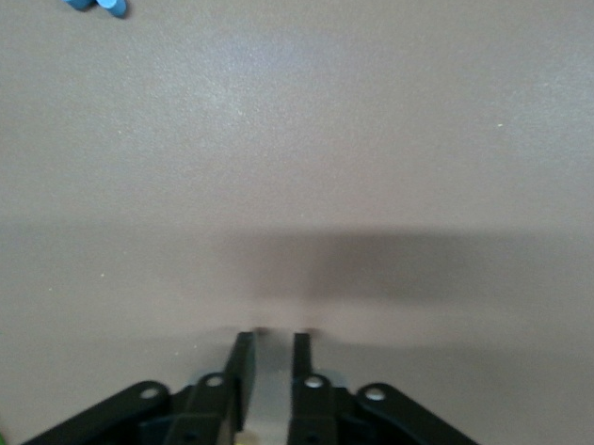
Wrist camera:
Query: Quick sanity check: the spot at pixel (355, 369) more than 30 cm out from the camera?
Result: no
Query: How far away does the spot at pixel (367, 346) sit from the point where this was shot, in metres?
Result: 0.166 m.
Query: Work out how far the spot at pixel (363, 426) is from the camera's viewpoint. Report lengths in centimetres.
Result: Estimated at 10.5 cm.
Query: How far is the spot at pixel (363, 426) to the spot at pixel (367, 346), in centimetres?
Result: 6.3 cm
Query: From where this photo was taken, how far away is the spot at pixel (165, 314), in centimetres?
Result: I'd say 16.9 cm.
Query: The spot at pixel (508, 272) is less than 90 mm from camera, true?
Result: no
